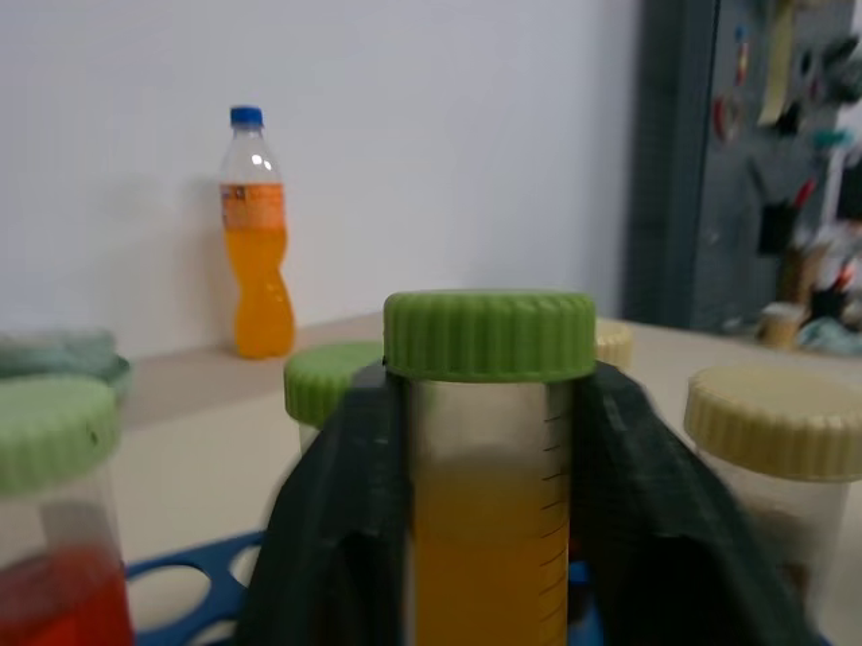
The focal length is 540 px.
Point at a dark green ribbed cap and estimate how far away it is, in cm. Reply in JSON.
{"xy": [494, 337], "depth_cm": 7.7}
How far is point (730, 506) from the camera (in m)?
0.07
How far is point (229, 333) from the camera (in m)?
0.62
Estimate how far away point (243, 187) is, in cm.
50.8
